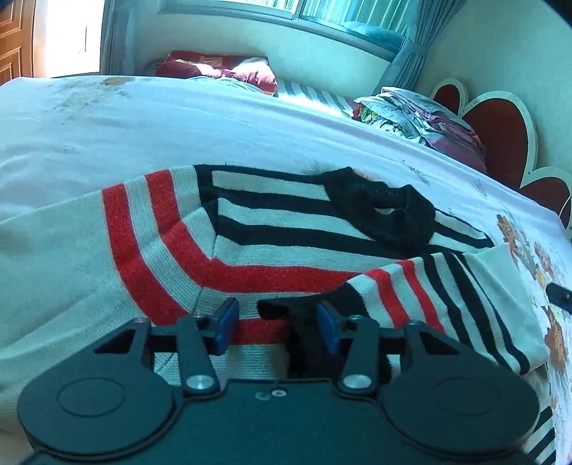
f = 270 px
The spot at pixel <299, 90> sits 141.8 cm from the camera.
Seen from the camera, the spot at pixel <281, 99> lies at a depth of 41.1 cm.
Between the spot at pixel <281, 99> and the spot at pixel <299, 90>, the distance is 121.6 cm.
